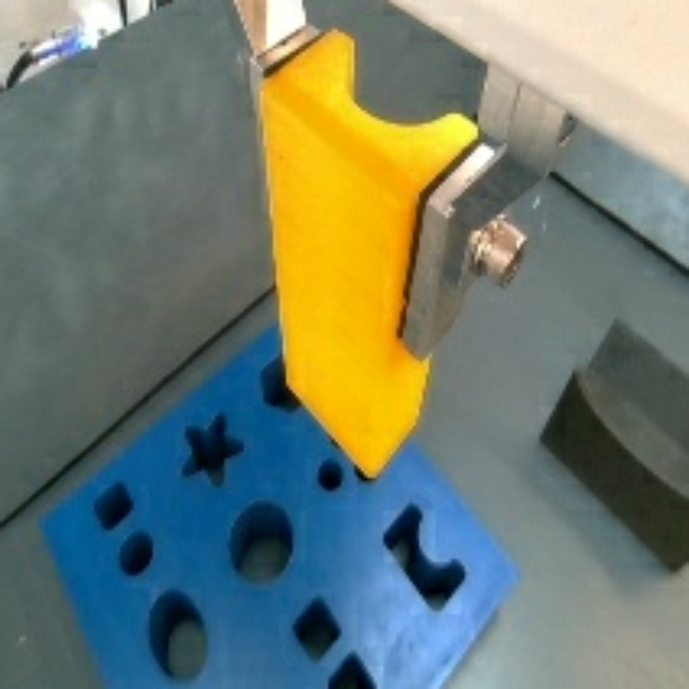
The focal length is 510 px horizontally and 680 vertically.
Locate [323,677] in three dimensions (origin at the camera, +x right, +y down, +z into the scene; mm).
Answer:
(-13, 148, 298)

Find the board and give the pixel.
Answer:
(404, 638)

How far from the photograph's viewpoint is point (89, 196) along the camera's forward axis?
0.407 metres

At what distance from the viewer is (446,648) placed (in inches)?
12.13

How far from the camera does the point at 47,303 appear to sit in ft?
1.284

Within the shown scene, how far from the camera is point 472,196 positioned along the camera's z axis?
10.5cm

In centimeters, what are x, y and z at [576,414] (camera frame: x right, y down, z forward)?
(17.7, 4.0, 39.5)

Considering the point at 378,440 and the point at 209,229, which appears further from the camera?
the point at 209,229

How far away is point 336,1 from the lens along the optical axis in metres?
0.582

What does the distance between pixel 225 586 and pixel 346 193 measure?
259 millimetres

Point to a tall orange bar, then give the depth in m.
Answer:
(339,248), 0.130 m

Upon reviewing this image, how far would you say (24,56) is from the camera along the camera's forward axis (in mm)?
685

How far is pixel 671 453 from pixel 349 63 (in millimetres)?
422

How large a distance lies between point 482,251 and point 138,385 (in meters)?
0.382

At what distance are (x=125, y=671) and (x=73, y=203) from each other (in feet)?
0.886

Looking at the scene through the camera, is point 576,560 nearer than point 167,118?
Yes

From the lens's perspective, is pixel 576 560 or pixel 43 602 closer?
pixel 43 602

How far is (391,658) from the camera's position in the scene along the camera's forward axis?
1.000ft

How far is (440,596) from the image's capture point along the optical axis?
361 mm
